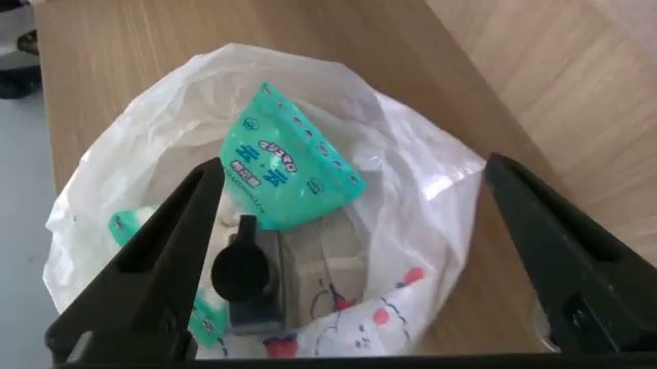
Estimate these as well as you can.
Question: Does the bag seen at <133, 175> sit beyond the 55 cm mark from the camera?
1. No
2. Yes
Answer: 1

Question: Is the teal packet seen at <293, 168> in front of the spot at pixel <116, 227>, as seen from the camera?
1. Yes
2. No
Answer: 2

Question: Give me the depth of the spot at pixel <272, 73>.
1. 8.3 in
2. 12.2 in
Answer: 2

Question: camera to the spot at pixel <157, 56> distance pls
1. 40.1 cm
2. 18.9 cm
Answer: 1

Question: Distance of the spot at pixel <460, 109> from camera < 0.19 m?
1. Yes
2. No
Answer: 2

